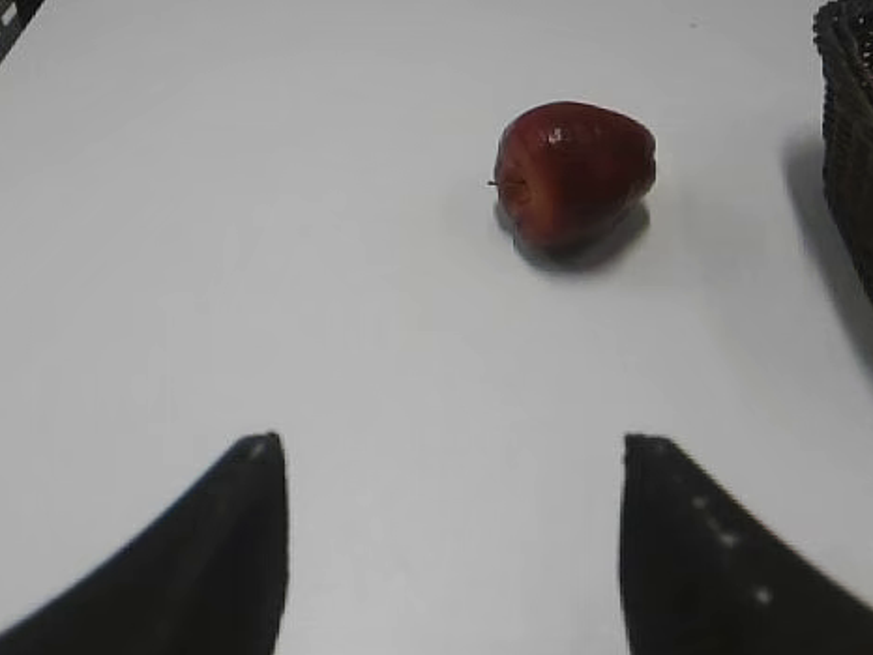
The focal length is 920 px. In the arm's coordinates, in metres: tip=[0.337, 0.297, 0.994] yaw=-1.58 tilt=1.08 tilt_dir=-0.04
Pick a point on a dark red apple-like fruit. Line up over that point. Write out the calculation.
Dark red apple-like fruit: at (577, 171)
Going straight down, the gripper lands: below the picture
Offset right in the picture ~ 0.076 m
Offset up in the picture ~ 0.276 m
Picture right, in the arm's axes = (cos(yaw), sin(yaw)) = (cos(-1.58), sin(-1.58)) = (-0.009, -1.000)
Picture up, in the arm's axes = (-sin(yaw), cos(yaw)) = (1.000, -0.009)
Move = offset right * picture right + offset up * picture up = 0.076 * (-0.009, -1.000) + 0.276 * (1.000, -0.009) = (0.275, -0.078) m
New position = tip + move = (0.337, 0.297) + (0.275, -0.078) = (0.612, 0.219) m
Length of the move = sqrt(0.275**2 + (-0.078)**2) = 0.286 m
Lined up before the move (within 0.02 m)? 0.286 >= 0.02, so no
